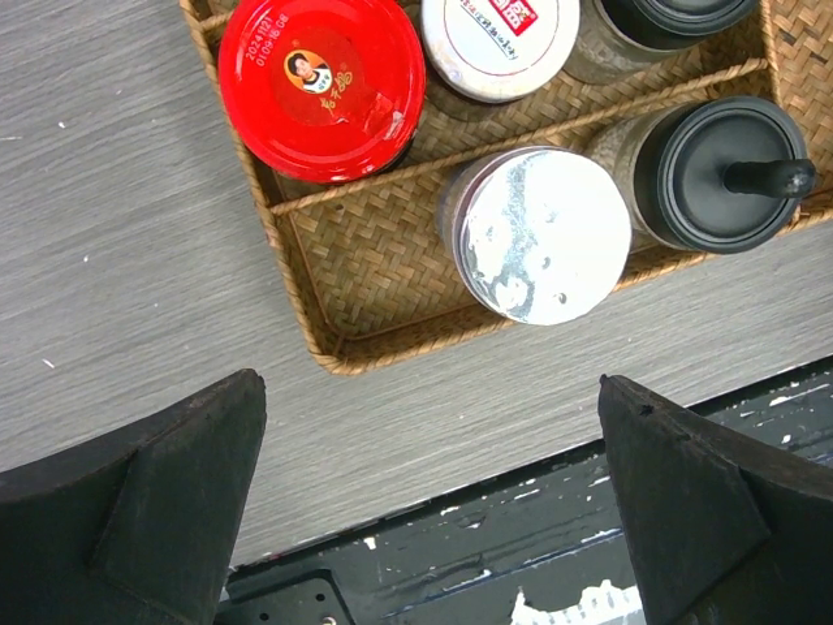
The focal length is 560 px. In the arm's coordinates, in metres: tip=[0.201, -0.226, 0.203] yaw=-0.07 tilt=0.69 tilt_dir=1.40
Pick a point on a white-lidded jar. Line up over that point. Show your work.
White-lidded jar: at (499, 42)
Where the gripper would land: (409, 286)
Gap right in the picture ~ 0.031 m
Gap up in the picture ~ 0.108 m
Picture right, in the arm's axes = (cos(yaw), sin(yaw)) = (cos(-0.07), sin(-0.07)) = (0.998, -0.070)
Picture up, in the arm's axes = (-sin(yaw), cos(yaw)) = (0.070, 0.998)
Move = gap right * picture right + gap up * picture up = 0.031 * (0.998, -0.070) + 0.108 * (0.070, 0.998) = (0.038, 0.106) m
New position = tip + move = (0.201, -0.226) + (0.038, 0.106) = (0.239, -0.120) m
Distance to move = sqrt(0.038**2 + 0.106**2) = 0.113 m
Lined up before moving (within 0.02 m)? 0.113 >= 0.02, so no
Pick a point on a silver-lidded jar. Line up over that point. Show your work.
Silver-lidded jar: at (534, 224)
Where the gripper would land: (409, 286)
Gap right in the picture ~ 0.034 m
Gap up in the picture ~ 0.040 m
Picture right, in the arm's axes = (cos(yaw), sin(yaw)) = (cos(-0.07), sin(-0.07)) = (0.998, -0.070)
Picture up, in the arm's axes = (-sin(yaw), cos(yaw)) = (0.070, 0.998)
Move = gap right * picture right + gap up * picture up = 0.034 * (0.998, -0.070) + 0.040 * (0.070, 0.998) = (0.037, 0.038) m
New position = tip + move = (0.201, -0.226) + (0.037, 0.038) = (0.238, -0.188) m
Distance to move = sqrt(0.037**2 + 0.038**2) = 0.053 m
Lined up before moving (within 0.02 m)? 0.053 >= 0.02, so no
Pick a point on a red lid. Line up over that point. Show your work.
Red lid: at (323, 90)
Where the gripper would land: (409, 286)
Gap right in the picture ~ -0.031 m
Gap up in the picture ~ 0.082 m
Picture right, in the arm's axes = (cos(yaw), sin(yaw)) = (cos(-0.07), sin(-0.07)) = (0.998, -0.070)
Picture up, in the arm's axes = (-sin(yaw), cos(yaw)) = (0.070, 0.998)
Move = gap right * picture right + gap up * picture up = -0.031 * (0.998, -0.070) + 0.082 * (0.070, 0.998) = (-0.025, 0.084) m
New position = tip + move = (0.201, -0.226) + (-0.025, 0.084) = (0.176, -0.142) m
Distance to move = sqrt((-0.025)**2 + 0.084**2) = 0.088 m
Lined up before moving (within 0.02 m)? 0.088 >= 0.02, so no
